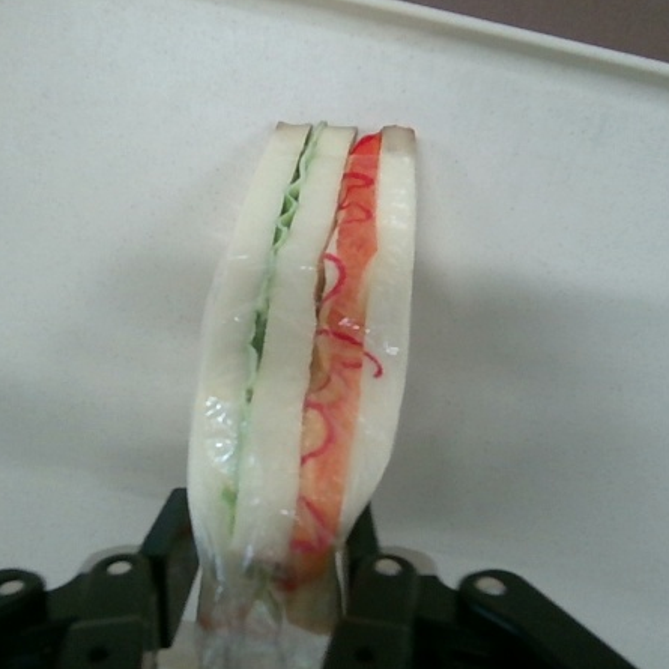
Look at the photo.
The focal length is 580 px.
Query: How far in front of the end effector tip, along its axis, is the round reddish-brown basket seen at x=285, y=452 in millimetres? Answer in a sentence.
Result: I can't see the round reddish-brown basket here.
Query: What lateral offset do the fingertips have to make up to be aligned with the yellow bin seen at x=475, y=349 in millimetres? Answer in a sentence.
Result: I don't see the yellow bin anywhere in the frame.
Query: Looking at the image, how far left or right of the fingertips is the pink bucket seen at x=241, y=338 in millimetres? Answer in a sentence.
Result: I don't see the pink bucket anywhere in the frame.
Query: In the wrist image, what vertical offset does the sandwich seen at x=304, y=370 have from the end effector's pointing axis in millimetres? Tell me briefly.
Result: Just 47 mm up.
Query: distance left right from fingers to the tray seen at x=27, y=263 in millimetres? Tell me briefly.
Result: Probably 91 mm to the left.
